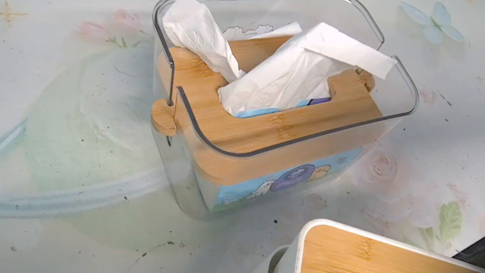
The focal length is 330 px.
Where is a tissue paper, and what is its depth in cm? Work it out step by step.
Position in the image: (286, 80)
Opposite edges: (218, 94), (367, 45)
Size in pixels = √((367 - 218)² + (94 - 45)²) = 157 px
Actual size ≈ 10.2 cm
Depth = focal length · actual size / size in pixels = 330 · 10.2 / 157 = 21.4 cm
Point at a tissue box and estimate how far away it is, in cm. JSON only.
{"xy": [214, 169], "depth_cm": 21.6}
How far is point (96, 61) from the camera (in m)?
0.312
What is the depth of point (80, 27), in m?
0.322
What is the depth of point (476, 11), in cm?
60.5
